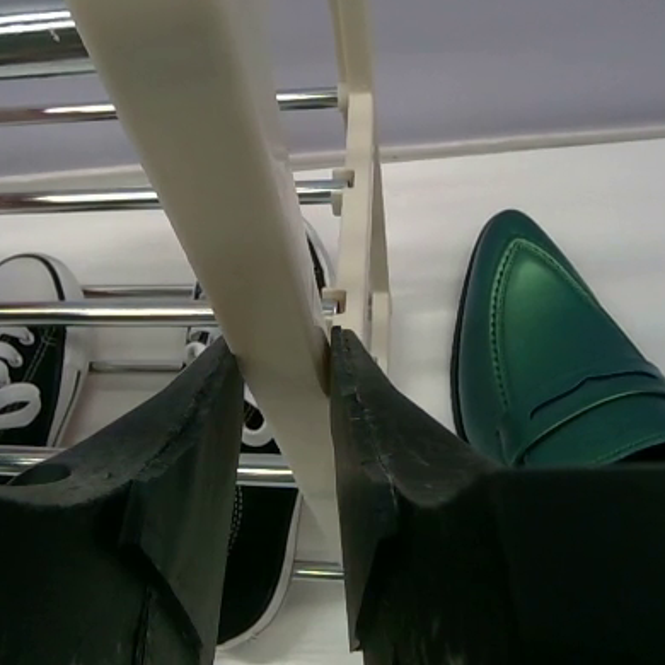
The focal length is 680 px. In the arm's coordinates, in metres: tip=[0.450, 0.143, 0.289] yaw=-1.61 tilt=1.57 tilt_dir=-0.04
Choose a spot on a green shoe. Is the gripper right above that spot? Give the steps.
Green shoe: pixel (551, 384)
Where the gripper would land: (382, 615)
Offset right in the image ≈ 0.096 m
Offset up in the image ≈ 0.086 m
Image right, in the arm's axes = (cos(yaw), sin(yaw)) = (cos(-1.61), sin(-1.61)) = (-0.039, -0.999)
Image up, in the arm's axes = (-sin(yaw), cos(yaw)) = (0.999, -0.039)
Move = offset right × image right + offset up × image up = 0.096 × (-0.039, -0.999) + 0.086 × (0.999, -0.039) = (0.082, -0.099) m
New position = tip + move = (0.450, 0.143) + (0.082, -0.099) = (0.532, 0.044) m
Length of the move = √(0.082² + (-0.099)²) = 0.129 m
Lined up (within 0.02 m)? 0.129 ≥ 0.02, so no
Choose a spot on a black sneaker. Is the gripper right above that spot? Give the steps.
Black sneaker: pixel (5, 389)
Where the gripper would land: (382, 615)
Offset right in the image ≈ -0.171 m
Offset up in the image ≈ 0.085 m
Image right, in the arm's axes = (cos(yaw), sin(yaw)) = (cos(-1.61), sin(-1.61)) = (-0.039, -0.999)
Image up, in the arm's axes = (-sin(yaw), cos(yaw)) = (0.999, -0.039)
Move = offset right × image right + offset up × image up = -0.171 × (-0.039, -0.999) + 0.085 × (0.999, -0.039) = (0.092, 0.168) m
New position = tip + move = (0.450, 0.143) + (0.092, 0.168) = (0.542, 0.311) m
Length of the move = √(0.092² + 0.168²) = 0.192 m
Lined up (within 0.02 m)? 0.192 ≥ 0.02, so no
